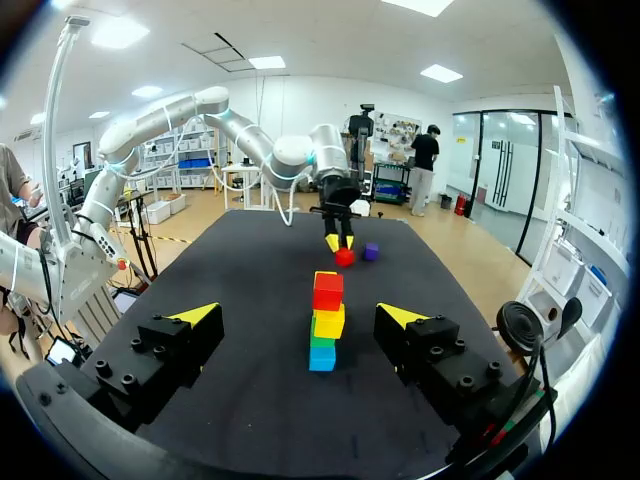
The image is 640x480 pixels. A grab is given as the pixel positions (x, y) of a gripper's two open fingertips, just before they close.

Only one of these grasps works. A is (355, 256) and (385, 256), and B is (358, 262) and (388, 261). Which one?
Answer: A

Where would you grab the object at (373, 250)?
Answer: [[359, 253], [380, 257]]

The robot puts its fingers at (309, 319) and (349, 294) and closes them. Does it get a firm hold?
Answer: Yes

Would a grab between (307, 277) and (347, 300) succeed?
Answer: No

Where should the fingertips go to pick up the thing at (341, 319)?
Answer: [[302, 305], [353, 308]]

